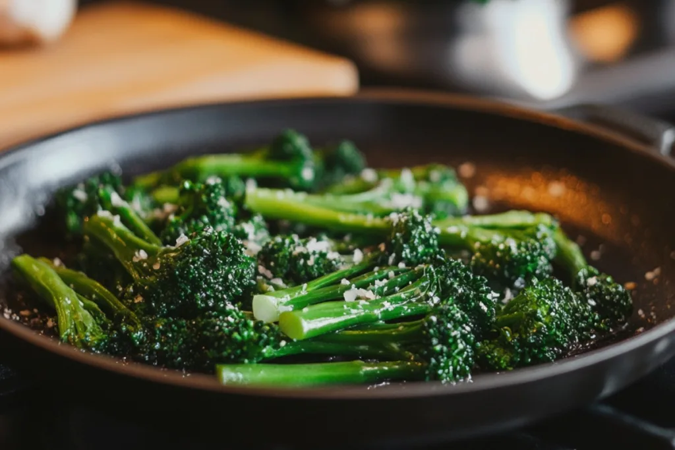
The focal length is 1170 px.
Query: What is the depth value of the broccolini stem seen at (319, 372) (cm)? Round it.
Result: 44 cm
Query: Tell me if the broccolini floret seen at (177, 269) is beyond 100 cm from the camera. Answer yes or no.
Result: no
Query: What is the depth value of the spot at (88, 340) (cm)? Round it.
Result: 46 cm
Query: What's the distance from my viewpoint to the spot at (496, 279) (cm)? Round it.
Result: 52 cm
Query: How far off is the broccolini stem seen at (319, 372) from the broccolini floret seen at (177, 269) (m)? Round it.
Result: 0.08 m
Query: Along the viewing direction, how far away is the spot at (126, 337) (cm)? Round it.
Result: 46 cm
